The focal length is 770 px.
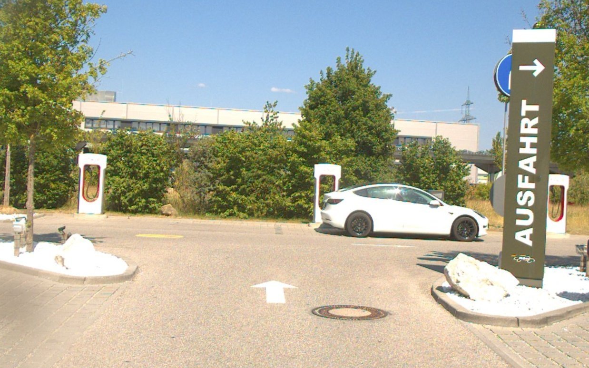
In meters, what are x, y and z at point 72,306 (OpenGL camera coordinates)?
(-2.26, -1.20, -7.84)

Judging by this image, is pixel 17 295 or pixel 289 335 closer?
pixel 289 335

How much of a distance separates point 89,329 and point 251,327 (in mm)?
1478

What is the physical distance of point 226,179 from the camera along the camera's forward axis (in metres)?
25.0

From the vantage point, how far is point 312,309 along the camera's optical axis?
8.05 metres

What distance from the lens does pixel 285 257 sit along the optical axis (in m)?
12.5

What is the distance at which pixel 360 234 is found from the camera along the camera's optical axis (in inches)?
810

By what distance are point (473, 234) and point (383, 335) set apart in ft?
47.1

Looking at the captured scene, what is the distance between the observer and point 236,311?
7.88 m

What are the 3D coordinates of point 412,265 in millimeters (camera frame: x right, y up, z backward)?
(1847, -1213, -12057)

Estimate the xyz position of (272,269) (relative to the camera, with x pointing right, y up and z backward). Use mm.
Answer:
(-318, -1150, -10890)

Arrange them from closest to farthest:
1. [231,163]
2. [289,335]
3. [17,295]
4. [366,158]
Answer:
1. [289,335]
2. [17,295]
3. [231,163]
4. [366,158]

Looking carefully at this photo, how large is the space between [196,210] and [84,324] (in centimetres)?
1906

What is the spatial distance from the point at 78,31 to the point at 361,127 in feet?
55.2

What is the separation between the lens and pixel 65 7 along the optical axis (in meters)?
10.9

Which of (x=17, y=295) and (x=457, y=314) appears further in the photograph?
(x=17, y=295)

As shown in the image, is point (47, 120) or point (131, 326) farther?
point (47, 120)

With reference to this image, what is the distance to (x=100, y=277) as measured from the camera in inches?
363

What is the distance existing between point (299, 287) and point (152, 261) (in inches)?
117

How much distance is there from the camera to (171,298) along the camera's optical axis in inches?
335

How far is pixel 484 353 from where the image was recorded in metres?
6.41

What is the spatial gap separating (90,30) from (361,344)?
7433 mm

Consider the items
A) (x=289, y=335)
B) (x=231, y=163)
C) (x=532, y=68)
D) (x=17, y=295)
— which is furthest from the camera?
(x=231, y=163)
